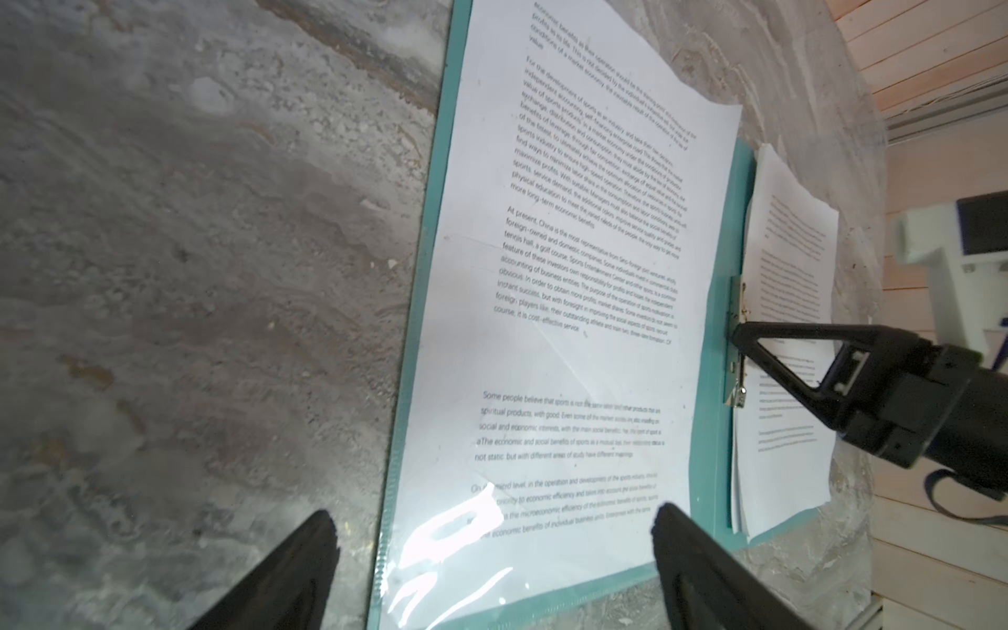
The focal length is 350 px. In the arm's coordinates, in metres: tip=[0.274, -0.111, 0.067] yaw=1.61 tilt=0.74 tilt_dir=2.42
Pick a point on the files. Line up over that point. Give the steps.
Files: at (573, 327)
Spot straight below the gripper: (415, 465)
Error right in the picture ≈ 0.085 m
Error up in the picture ≈ 0.053 m
Picture right, in the arm's axes = (cos(yaw), sin(yaw)) = (cos(1.61), sin(1.61)) = (-0.039, 0.999)
Picture up, in the arm's axes = (-sin(yaw), cos(yaw)) = (-0.999, -0.039)
Move = error right × picture right + error up × picture up = 0.085 × (-0.039, 0.999) + 0.053 × (-0.999, -0.039) = (-0.056, 0.083) m
Goal = tip + move = (0.274, -0.111) + (-0.056, 0.083) = (0.218, -0.028) m
Length of the move = √((-0.056)² + 0.083²) = 0.100 m
Lined up before moving (within 0.02 m)? 0.100 ≥ 0.02, so no
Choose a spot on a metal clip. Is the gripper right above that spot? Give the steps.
Metal clip: at (736, 305)
Spot straight below the gripper: (415, 465)
Error right in the picture ≈ 0.261 m
Error up in the picture ≈ 0.072 m
Picture right, in the arm's axes = (cos(yaw), sin(yaw)) = (cos(1.61), sin(1.61)) = (-0.039, 0.999)
Picture up, in the arm's axes = (-sin(yaw), cos(yaw)) = (-0.999, -0.039)
Move = error right × picture right + error up × picture up = 0.261 × (-0.039, 0.999) + 0.072 × (-0.999, -0.039) = (-0.082, 0.258) m
Goal = tip + move = (0.274, -0.111) + (-0.082, 0.258) = (0.192, 0.147) m
Length of the move = √((-0.082)² + 0.258²) = 0.271 m
Lined up (within 0.02 m)? 0.271 ≥ 0.02, so no
